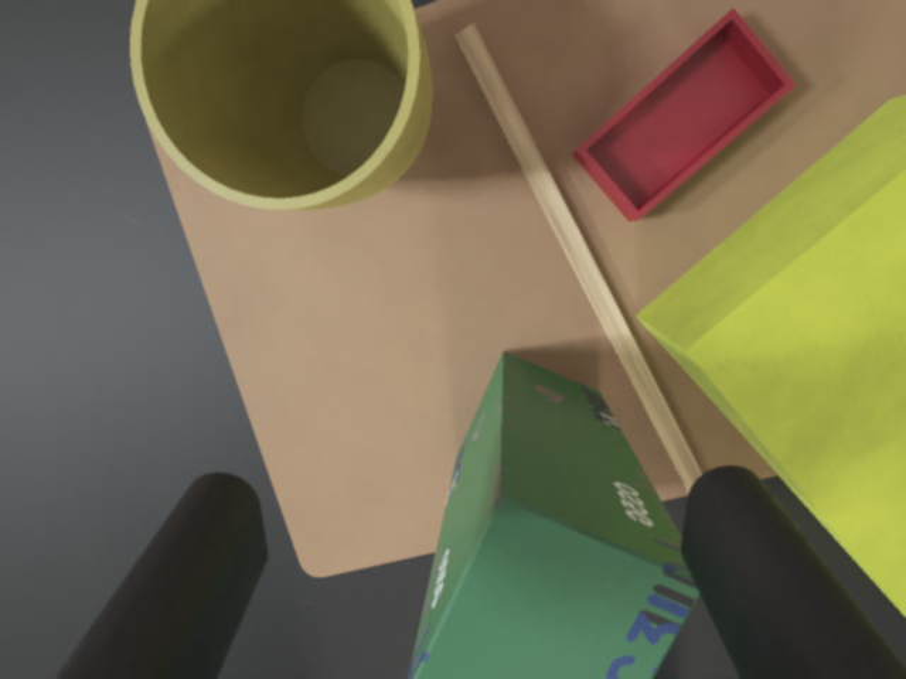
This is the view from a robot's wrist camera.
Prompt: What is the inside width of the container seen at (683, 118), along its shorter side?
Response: 3.1 centimeters

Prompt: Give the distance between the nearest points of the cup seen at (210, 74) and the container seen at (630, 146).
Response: 5.8 centimeters

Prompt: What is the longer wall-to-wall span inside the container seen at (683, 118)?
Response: 6.8 centimeters

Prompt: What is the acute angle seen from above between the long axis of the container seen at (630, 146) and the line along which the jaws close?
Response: 41°

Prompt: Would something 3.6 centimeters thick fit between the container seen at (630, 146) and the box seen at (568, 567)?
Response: yep

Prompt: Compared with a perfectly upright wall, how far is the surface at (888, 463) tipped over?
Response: 69°

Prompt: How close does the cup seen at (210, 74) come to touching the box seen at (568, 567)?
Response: 7.5 centimeters

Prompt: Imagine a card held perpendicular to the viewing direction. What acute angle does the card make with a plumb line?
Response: 79°

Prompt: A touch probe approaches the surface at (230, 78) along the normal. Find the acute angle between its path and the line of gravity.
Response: 83°

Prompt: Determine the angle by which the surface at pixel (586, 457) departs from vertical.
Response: 0°

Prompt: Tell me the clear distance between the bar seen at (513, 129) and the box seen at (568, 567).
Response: 1.4 centimeters

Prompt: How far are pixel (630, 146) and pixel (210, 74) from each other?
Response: 15.9 centimeters

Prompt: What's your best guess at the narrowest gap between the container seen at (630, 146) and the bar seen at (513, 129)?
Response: 1.2 centimeters

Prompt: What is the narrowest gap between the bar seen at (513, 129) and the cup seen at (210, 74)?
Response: 2.4 centimeters

